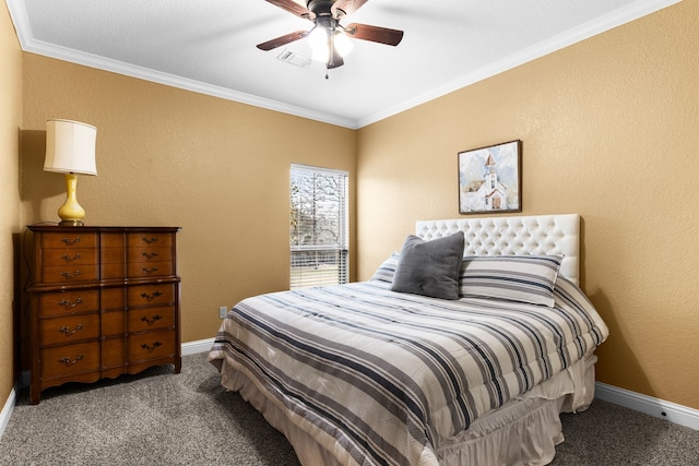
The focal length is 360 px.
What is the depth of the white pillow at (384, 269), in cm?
340.6
